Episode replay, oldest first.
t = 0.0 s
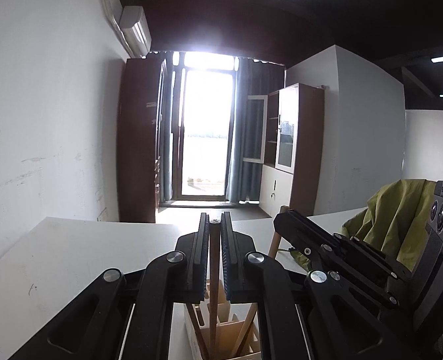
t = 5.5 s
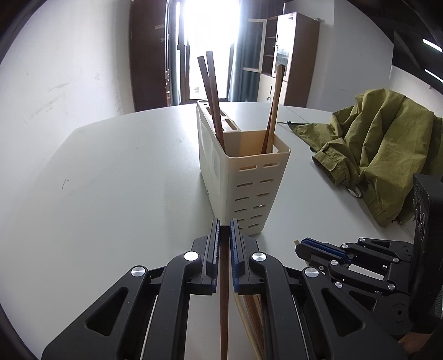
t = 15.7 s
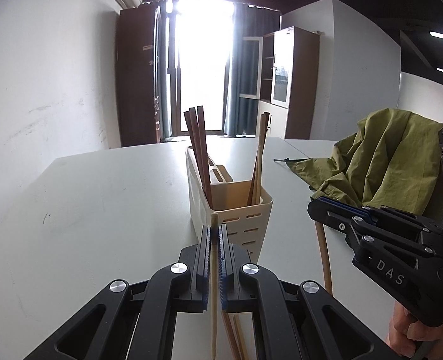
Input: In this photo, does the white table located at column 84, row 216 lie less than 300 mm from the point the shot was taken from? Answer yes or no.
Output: No
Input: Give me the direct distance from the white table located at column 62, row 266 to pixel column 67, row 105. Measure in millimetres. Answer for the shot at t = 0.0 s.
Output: 956 mm
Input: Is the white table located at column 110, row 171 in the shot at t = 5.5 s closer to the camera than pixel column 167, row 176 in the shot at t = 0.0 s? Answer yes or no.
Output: Yes
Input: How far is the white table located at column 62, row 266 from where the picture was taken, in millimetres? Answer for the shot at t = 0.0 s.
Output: 436 mm
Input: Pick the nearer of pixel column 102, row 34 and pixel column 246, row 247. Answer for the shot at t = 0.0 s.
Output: Pixel column 246, row 247
